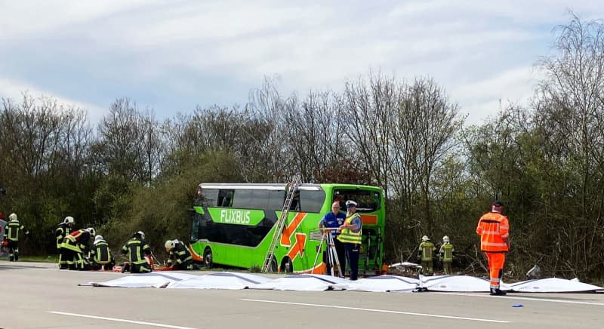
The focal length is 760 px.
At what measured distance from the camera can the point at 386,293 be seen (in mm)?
15195

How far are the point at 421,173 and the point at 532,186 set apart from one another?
8.94 m

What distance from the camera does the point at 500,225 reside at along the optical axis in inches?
585

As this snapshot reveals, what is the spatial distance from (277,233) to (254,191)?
2.61 metres

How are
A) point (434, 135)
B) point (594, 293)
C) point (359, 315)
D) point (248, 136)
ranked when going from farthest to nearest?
point (248, 136)
point (434, 135)
point (594, 293)
point (359, 315)

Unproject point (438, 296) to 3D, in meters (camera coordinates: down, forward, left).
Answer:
(2.46, 14.17, -2.53)

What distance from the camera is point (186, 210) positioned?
127 ft

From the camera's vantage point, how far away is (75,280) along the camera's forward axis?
19.1m

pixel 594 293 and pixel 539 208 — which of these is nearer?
pixel 594 293

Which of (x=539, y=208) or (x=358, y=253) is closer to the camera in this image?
(x=358, y=253)

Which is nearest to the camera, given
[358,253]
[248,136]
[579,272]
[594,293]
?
[594,293]

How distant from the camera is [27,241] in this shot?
46594 mm

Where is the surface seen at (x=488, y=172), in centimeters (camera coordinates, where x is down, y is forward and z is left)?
(30, 2856, -700)

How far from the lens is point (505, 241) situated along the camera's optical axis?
1487 centimetres

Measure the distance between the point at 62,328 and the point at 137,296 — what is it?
4482mm

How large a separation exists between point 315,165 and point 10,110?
23.6 m

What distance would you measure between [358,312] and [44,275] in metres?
12.7

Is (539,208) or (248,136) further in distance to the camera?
(248,136)

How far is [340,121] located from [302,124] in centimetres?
319

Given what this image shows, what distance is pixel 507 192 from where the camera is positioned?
26969 millimetres

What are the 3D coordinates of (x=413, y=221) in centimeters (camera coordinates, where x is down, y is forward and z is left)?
(246, 3284, -480)

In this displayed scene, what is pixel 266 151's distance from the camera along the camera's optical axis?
4234 cm

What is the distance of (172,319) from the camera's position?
10.7 metres
